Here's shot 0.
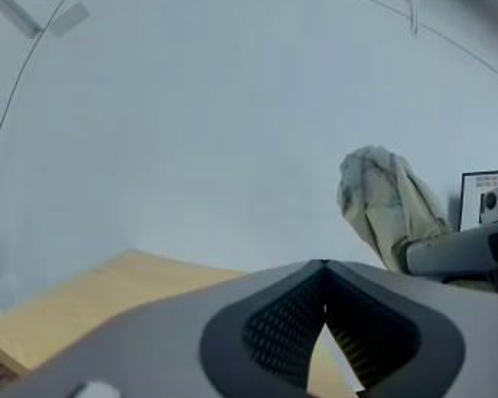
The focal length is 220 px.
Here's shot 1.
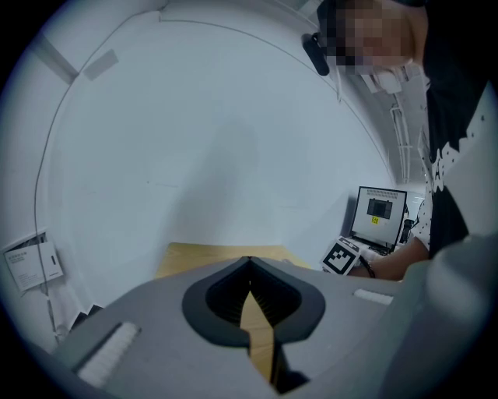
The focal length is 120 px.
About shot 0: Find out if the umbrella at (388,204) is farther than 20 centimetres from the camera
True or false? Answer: false
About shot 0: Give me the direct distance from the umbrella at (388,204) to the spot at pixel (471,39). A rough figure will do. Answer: roughly 176 centimetres
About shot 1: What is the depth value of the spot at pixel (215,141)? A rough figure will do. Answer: roughly 47 centimetres
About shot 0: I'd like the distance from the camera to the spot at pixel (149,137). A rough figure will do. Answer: roughly 80 centimetres
